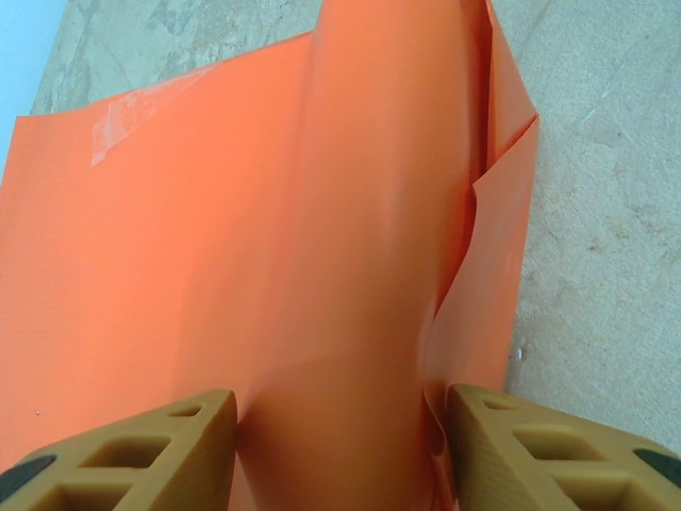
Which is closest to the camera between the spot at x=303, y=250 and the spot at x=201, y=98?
The spot at x=303, y=250

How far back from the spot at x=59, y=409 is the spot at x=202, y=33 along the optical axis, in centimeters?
12.7 cm

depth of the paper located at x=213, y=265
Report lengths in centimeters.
11.2 cm

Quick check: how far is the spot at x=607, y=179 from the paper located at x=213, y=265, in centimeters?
11.7 cm

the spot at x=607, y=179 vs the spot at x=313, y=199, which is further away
The spot at x=607, y=179

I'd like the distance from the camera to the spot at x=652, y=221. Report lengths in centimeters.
11.5 cm

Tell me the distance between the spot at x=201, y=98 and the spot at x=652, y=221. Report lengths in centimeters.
13.6 cm

